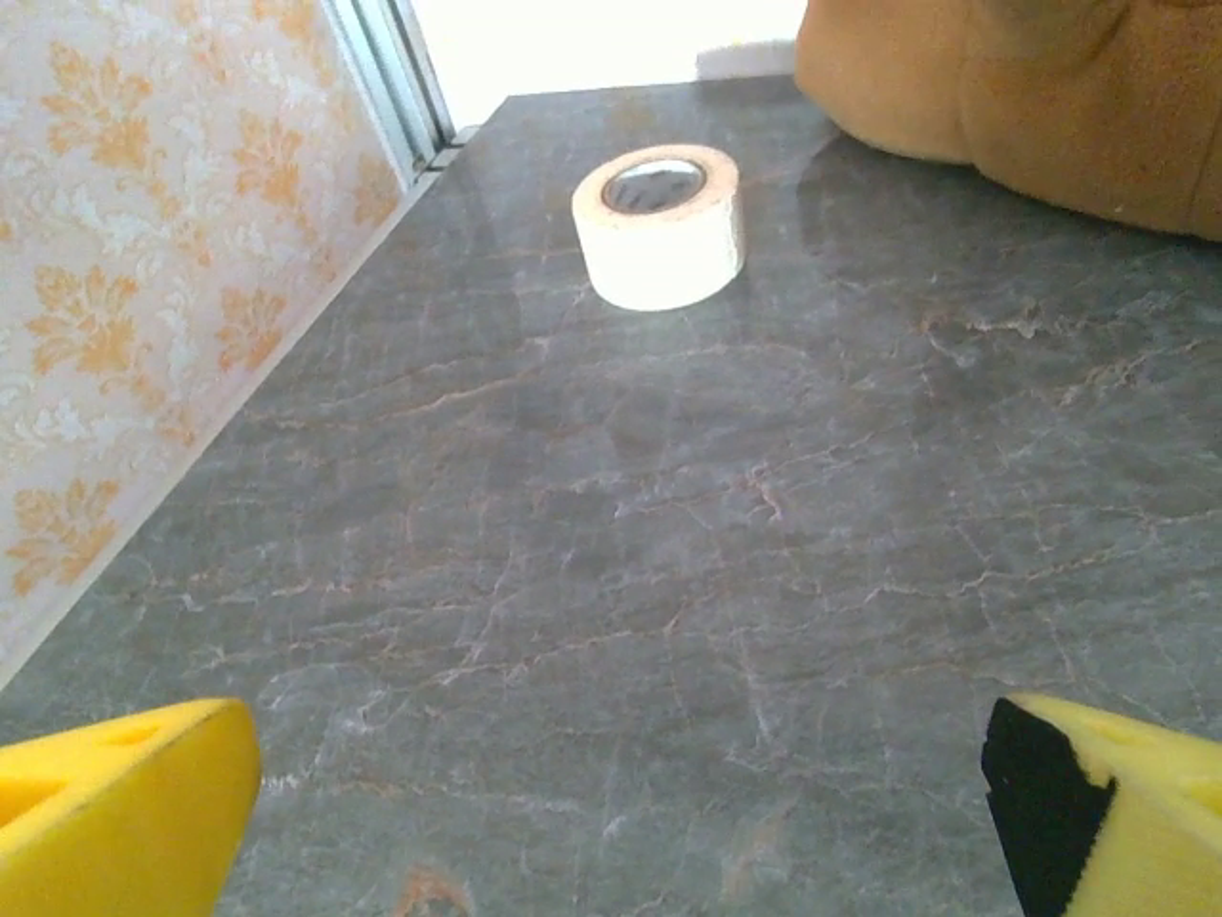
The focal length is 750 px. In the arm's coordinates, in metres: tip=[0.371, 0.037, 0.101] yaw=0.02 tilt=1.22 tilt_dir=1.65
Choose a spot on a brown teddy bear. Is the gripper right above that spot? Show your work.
Brown teddy bear: at (1083, 104)
Where the gripper would land: (688, 915)
Error right in the picture ≈ 0.147 m
Error up in the picture ≈ 0.207 m
Picture right, in the arm's axes = (cos(yaw), sin(yaw)) = (cos(0.02), sin(0.02)) = (1.000, 0.020)
Picture up, in the arm's axes = (-sin(yaw), cos(yaw)) = (-0.020, 1.000)
Move = error right * picture right + error up * picture up = 0.147 * (1.000, 0.020) + 0.207 * (-0.020, 1.000) = (0.143, 0.210) m
Goal = tip + move = (0.371, 0.037) + (0.143, 0.210) = (0.514, 0.247) m
Length of the move = sqrt(0.143^2 + 0.210^2) = 0.254 m
Lined up (within 0.02 m)? 0.254 >= 0.02, so no
